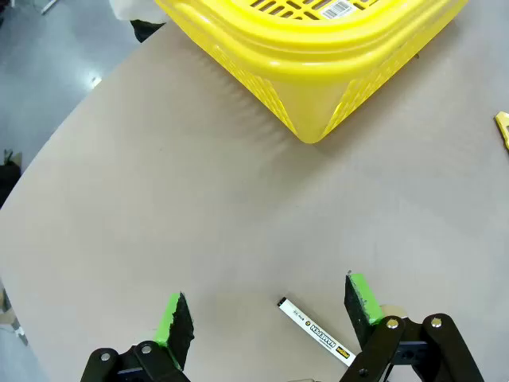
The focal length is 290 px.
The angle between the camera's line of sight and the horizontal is 77°.
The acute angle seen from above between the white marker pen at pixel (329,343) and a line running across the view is 41°.
